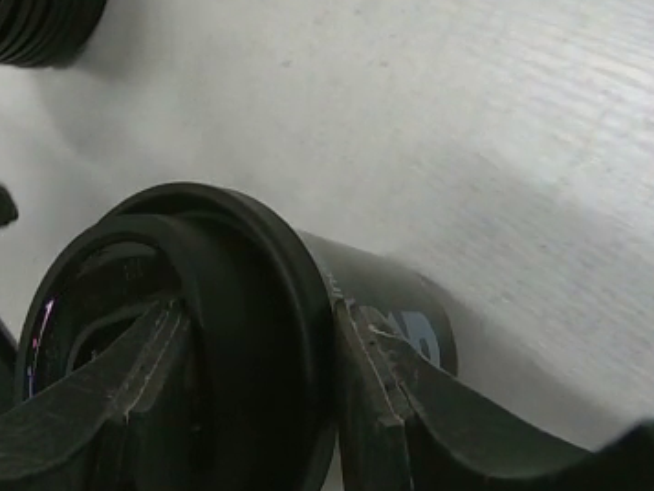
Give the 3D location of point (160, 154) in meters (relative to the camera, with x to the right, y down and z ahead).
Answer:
(-0.072, -0.039, 0.307)

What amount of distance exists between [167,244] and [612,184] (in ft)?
0.41

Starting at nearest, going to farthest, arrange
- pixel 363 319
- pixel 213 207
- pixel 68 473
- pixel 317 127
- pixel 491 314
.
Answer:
pixel 68 473 < pixel 363 319 < pixel 213 207 < pixel 491 314 < pixel 317 127

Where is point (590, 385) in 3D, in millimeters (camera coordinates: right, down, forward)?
(71, 38, 203)

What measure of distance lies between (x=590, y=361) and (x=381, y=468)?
13.7 centimetres

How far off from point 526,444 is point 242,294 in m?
0.07

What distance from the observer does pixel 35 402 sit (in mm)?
91

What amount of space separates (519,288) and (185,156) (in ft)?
0.49

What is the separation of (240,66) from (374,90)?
0.07 metres

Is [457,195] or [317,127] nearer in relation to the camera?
[457,195]

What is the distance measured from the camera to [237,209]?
0.500 feet

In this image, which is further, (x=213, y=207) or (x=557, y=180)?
(x=557, y=180)

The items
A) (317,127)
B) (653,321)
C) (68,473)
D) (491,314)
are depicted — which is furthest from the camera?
(317,127)

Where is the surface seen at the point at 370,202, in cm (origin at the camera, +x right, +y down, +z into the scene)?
(1.5, -1.5, 24.6)

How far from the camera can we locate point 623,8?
0.661 ft

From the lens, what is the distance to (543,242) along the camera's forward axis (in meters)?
0.21

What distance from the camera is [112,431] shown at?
0.08 metres

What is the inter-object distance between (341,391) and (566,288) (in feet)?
0.34

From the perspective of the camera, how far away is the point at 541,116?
0.21 m

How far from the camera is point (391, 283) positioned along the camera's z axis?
0.678 feet

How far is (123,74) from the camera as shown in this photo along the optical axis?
1.067ft

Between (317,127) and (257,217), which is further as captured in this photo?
(317,127)

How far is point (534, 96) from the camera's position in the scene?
21.6 centimetres
